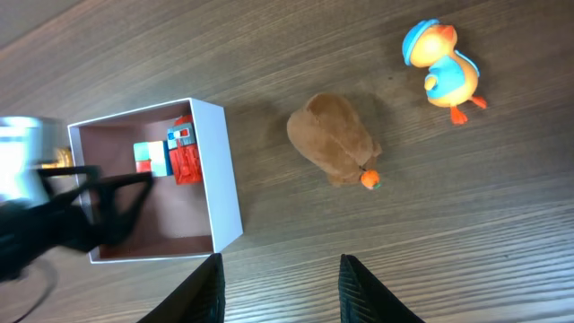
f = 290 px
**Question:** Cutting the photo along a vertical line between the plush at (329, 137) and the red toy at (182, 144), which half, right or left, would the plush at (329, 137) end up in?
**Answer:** Right.

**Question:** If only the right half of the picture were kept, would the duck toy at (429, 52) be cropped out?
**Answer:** No.

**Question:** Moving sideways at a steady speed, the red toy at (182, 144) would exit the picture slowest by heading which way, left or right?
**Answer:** Right.

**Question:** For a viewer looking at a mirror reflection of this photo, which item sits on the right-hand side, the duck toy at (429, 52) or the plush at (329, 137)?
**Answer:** The plush.

